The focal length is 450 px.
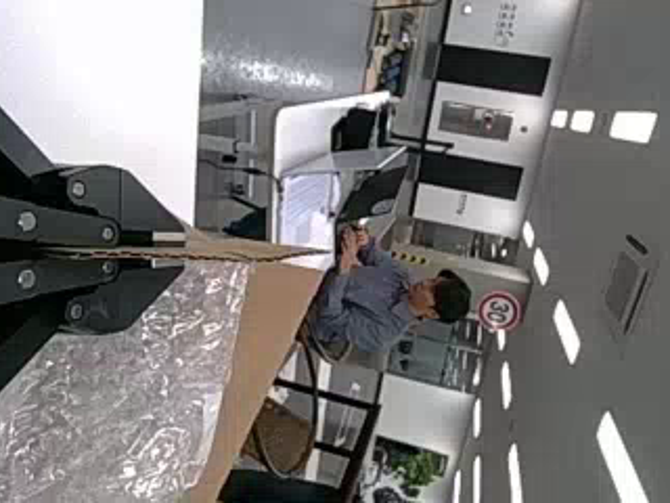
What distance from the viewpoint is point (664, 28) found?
4.09 metres

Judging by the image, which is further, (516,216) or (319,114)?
(516,216)

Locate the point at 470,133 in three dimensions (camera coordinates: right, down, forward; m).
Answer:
(2.814, -2.462, 9.216)

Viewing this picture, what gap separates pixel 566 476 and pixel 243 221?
4.33 meters

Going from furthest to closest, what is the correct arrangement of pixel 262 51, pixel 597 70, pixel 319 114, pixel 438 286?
pixel 597 70 → pixel 262 51 → pixel 438 286 → pixel 319 114

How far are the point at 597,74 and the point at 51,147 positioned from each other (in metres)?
7.31

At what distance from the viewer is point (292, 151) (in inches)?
44.19

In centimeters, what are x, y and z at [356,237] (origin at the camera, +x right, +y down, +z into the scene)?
(8.9, -5.3, 176.3)

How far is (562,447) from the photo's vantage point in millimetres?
4668

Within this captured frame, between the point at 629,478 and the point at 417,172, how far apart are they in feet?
24.08

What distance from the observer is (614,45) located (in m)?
5.55

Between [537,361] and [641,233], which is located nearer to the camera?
[641,233]

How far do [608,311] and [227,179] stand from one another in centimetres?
375.6

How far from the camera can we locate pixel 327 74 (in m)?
3.31

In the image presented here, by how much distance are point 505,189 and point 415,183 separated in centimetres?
189.1

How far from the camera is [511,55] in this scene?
8.69m

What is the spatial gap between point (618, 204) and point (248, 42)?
3995 mm

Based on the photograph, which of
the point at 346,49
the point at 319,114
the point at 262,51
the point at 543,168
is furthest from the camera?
the point at 543,168

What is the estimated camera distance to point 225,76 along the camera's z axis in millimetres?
2130

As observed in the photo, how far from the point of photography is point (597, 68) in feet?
20.09

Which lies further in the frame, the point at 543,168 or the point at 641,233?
the point at 543,168

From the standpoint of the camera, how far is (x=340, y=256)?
1779 millimetres

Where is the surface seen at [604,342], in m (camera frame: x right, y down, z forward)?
(2.569, 0.872, 4.134)
